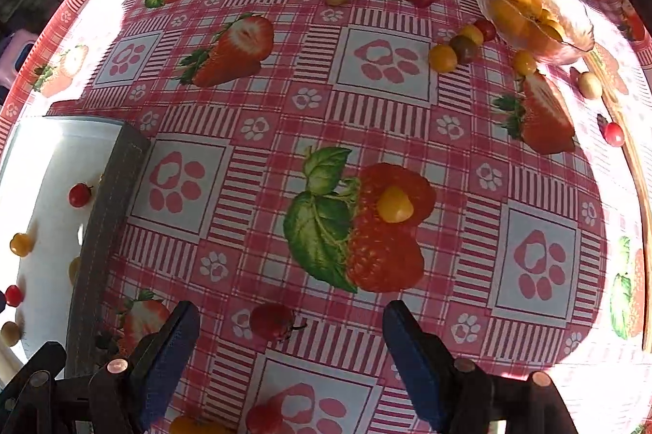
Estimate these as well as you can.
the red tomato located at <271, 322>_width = 2.6 centimeters
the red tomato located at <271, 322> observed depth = 14.8 centimeters
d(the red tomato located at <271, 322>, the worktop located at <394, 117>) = 14.4 centimeters
